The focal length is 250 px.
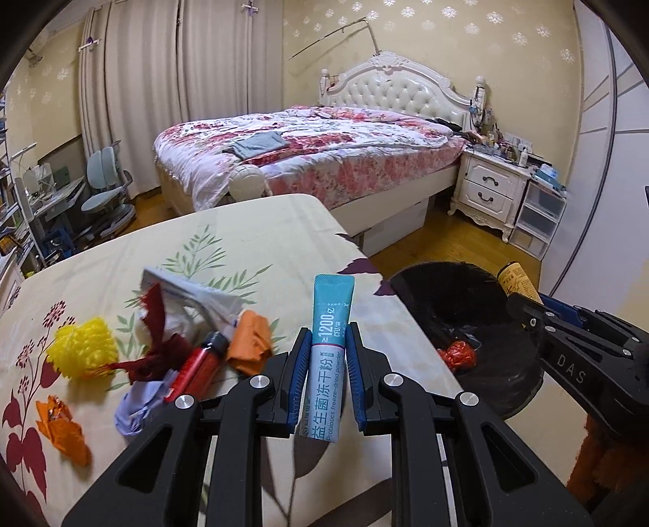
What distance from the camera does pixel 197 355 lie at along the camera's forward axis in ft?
0.499

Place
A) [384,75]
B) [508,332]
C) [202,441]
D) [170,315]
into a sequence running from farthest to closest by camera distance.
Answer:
1. [384,75]
2. [508,332]
3. [170,315]
4. [202,441]

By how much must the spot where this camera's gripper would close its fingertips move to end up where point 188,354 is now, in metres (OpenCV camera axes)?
(-0.100, 0.025, 0.025)

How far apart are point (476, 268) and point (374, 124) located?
1.379m

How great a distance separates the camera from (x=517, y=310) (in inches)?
5.24

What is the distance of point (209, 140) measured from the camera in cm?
96.2

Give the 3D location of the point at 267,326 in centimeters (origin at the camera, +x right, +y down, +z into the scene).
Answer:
(-4.7, 4.3, 19.4)

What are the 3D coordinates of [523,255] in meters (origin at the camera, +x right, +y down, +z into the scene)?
(1.415, -0.122, 1.376)

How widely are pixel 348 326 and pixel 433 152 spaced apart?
4.527 feet

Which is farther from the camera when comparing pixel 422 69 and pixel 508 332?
pixel 422 69

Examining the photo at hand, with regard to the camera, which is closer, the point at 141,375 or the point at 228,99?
the point at 141,375

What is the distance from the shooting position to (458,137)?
4.655 ft

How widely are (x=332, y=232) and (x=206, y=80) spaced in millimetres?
2922

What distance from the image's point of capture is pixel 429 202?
1.632 m

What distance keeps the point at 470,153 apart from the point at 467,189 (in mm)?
277

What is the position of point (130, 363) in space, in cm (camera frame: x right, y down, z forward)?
(-13.4, 6.2, 12.2)

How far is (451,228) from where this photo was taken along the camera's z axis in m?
1.591

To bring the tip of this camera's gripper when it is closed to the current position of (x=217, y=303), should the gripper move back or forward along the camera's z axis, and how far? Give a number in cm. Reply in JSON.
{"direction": "forward", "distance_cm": 5.9}

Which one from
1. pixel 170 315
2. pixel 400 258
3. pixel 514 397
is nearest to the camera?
pixel 170 315

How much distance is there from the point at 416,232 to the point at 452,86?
1.439 meters

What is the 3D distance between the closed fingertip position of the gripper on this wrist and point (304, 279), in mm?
124

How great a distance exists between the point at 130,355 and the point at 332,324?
0.192 m

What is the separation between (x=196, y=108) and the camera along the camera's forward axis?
203.2 cm

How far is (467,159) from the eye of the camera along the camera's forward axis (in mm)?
1427

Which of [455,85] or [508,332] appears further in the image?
[455,85]

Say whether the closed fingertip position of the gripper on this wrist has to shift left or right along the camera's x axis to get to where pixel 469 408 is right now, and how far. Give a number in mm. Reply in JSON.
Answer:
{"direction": "right", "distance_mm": 43}

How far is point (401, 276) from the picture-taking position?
36.3 centimetres
